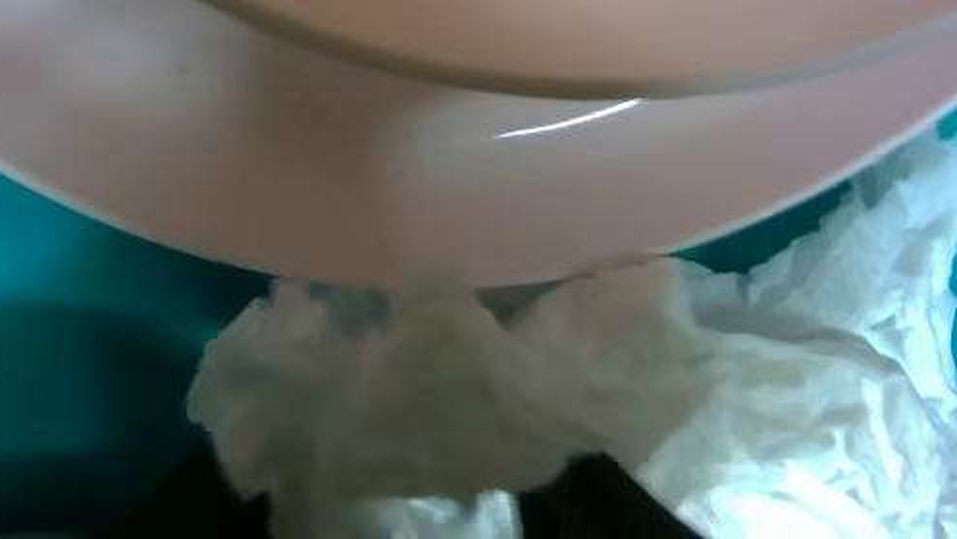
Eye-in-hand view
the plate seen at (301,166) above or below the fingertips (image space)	above
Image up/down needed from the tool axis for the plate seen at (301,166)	up
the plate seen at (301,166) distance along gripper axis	7 mm
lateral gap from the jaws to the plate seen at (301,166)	left 13 mm
